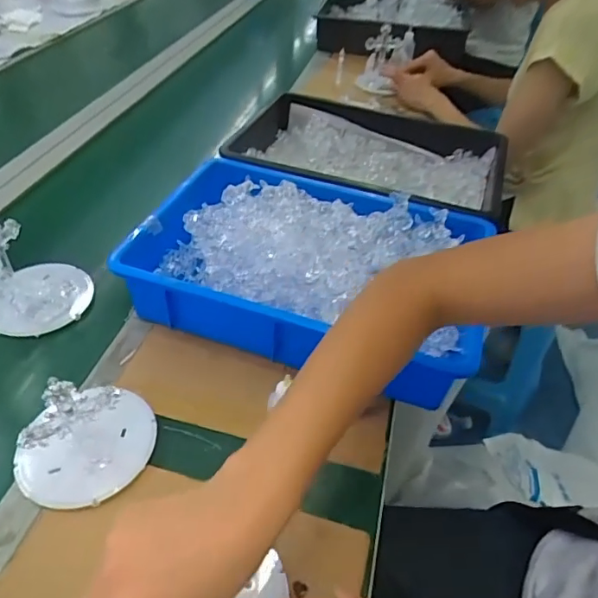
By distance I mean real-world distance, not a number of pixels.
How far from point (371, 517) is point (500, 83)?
1.091 metres

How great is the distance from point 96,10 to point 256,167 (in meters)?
1.328

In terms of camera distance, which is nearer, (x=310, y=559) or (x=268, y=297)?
(x=310, y=559)

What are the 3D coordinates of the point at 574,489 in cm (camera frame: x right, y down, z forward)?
(55.3, 38.3, 102.5)

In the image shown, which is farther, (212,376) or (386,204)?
(386,204)

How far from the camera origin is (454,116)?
1087 mm

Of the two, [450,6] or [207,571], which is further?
[450,6]

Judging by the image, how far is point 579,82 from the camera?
81.3cm

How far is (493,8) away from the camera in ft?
4.735

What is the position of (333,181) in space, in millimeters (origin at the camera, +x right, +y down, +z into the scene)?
(48, -162, 705)

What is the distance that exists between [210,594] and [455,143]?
798 millimetres

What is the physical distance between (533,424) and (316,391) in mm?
1195

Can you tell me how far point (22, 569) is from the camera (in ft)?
1.388

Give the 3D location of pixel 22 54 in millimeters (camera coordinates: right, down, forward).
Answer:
(-720, -636, 1328)

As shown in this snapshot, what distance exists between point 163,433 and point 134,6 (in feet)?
5.306

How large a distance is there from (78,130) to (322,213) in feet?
2.239

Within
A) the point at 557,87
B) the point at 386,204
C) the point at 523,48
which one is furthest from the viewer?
the point at 523,48

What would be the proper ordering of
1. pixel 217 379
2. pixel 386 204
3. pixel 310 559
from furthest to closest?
pixel 386 204, pixel 217 379, pixel 310 559

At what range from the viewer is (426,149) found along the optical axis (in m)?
0.873

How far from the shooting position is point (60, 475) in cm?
46.9

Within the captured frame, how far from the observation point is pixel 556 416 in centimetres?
133.1

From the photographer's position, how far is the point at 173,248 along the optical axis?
0.657 m

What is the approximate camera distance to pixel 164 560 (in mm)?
258
